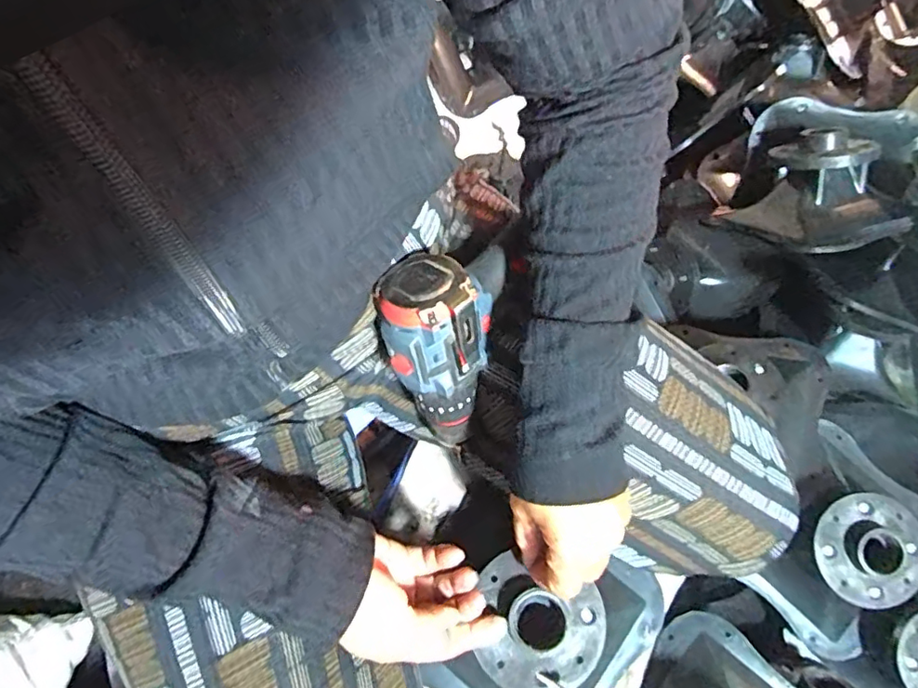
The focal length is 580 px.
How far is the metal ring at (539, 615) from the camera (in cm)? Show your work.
Edge pixels: (536, 586), (536, 652)
Actual size: about 4.6 cm
Size in the image = 652 - 586 = 66 px
Distance from the camera = focal length * actual size / size in the image = 580 * 4.6 / 66 = 40.4 cm
